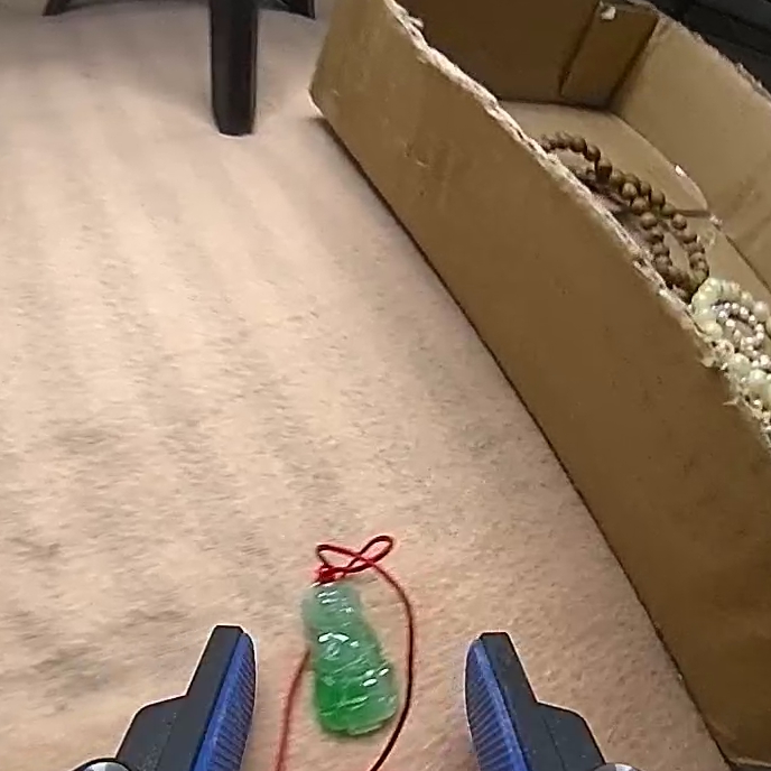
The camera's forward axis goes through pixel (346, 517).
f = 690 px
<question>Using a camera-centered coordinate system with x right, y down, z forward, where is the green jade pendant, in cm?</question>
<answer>[0.0, 4.0, 12.9]</answer>
